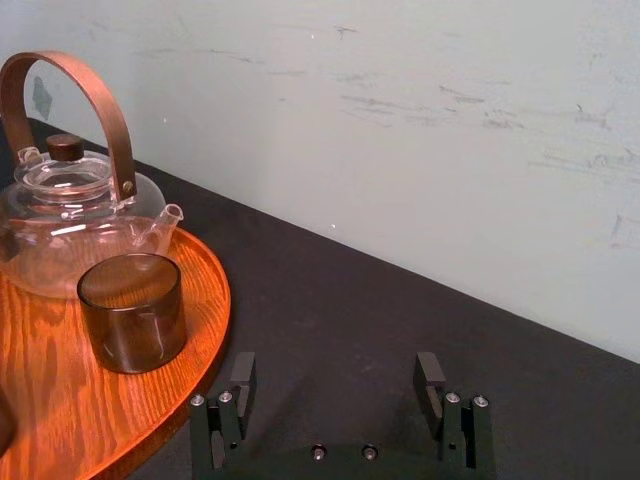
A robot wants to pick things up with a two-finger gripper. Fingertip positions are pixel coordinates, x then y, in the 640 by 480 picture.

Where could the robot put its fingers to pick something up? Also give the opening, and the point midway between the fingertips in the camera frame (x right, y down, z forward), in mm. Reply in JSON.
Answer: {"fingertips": [[67, 324], [197, 299]], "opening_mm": 87, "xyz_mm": [-134, 47, 282]}

